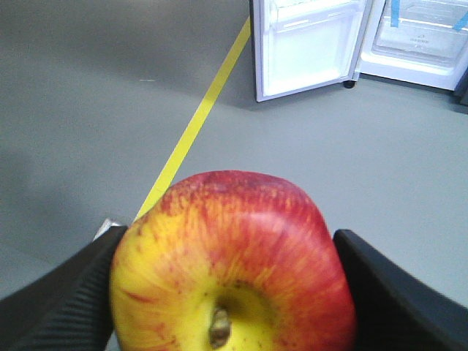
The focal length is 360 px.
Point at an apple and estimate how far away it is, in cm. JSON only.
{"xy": [229, 266], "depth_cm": 9.6}
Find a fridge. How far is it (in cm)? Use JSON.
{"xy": [311, 44], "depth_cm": 121.2}
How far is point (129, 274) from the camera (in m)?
0.096
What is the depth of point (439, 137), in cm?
129.6
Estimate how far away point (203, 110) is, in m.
1.473
